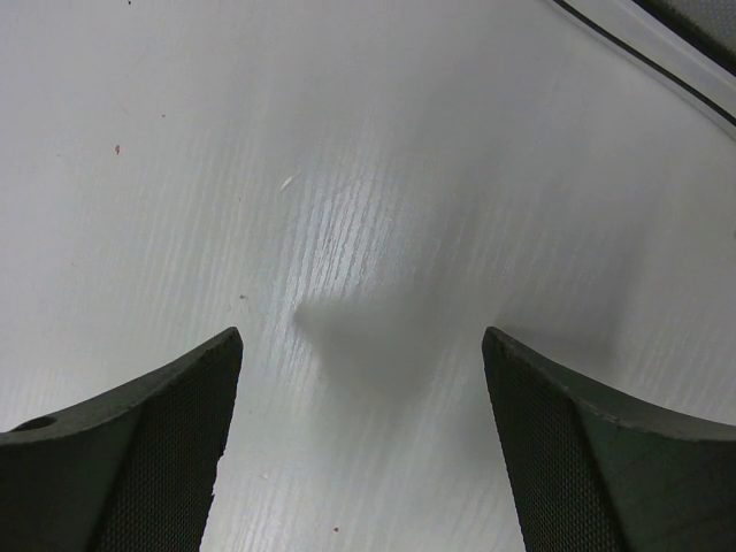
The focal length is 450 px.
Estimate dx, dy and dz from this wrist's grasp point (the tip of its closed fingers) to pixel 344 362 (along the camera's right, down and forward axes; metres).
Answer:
(-0.006, 0.011, 0.018)

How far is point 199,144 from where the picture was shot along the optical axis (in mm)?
175

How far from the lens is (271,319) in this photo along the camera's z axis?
6.83 inches

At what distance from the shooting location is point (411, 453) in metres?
0.163

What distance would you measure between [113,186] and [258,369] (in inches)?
3.91

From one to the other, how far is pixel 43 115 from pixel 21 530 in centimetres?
19.7

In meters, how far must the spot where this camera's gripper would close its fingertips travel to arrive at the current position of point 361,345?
0.016

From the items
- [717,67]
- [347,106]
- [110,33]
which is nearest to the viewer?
[717,67]

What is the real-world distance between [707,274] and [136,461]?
0.156 meters

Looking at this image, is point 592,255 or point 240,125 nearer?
point 592,255

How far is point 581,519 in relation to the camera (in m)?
0.083

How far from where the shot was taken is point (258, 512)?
0.184 meters

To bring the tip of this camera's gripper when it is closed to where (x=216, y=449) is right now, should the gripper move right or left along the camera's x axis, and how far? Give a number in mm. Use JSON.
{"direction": "left", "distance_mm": 40}

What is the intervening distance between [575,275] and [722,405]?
0.057 meters

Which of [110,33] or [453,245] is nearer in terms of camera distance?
[453,245]

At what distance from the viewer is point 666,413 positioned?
79mm

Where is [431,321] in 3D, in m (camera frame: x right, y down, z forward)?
(0.023, 0.015, 0.156)

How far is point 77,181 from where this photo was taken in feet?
0.636

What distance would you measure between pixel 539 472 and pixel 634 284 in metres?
0.070

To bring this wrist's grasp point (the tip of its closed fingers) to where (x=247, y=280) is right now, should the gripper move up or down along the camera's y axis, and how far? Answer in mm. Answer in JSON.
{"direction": "up", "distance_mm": 20}

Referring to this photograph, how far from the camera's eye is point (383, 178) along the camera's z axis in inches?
6.15

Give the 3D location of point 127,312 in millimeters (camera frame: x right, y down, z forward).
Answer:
(-103, 15, 193)

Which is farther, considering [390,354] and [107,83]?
[107,83]

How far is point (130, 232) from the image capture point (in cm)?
18.8

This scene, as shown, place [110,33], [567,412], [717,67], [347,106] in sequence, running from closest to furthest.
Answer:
[567,412] < [717,67] < [347,106] < [110,33]

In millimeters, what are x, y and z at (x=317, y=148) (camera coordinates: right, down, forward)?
(-17, -46, 162)

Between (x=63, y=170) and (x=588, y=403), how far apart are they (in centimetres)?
21.9
